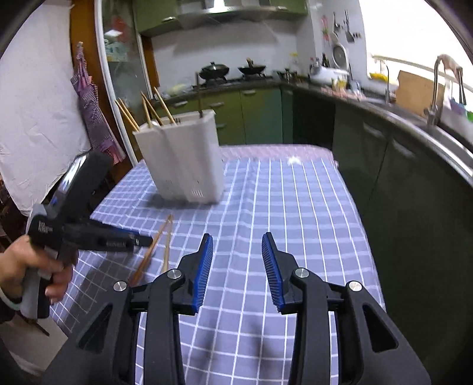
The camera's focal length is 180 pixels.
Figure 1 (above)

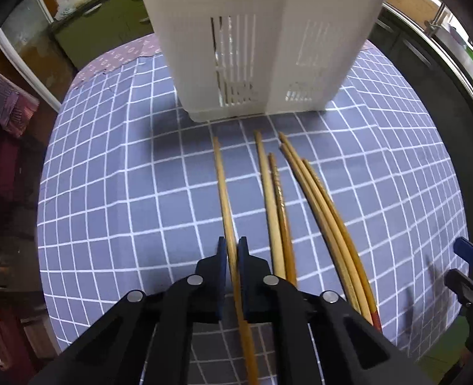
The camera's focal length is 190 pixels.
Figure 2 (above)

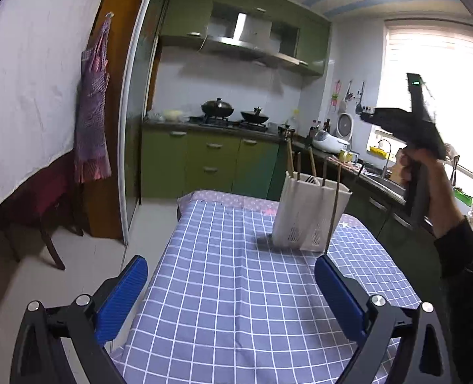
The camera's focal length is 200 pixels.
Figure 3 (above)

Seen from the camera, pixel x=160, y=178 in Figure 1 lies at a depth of 33.2 cm.
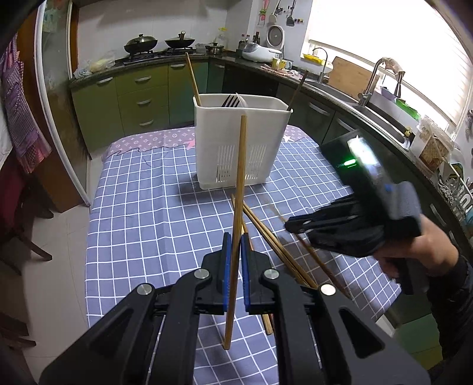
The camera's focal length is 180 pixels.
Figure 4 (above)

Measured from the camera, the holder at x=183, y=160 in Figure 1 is 28.9 cm away.
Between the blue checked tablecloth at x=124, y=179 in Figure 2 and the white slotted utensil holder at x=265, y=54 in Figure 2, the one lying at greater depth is the blue checked tablecloth.
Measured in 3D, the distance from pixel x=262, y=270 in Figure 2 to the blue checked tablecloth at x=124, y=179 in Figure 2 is 13.3 cm.
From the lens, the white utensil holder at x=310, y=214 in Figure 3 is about 40.5 cm away.
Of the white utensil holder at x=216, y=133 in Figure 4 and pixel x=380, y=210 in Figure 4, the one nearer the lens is pixel x=380, y=210 in Figure 4.
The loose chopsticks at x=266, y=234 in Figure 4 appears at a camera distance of 28.3 cm.
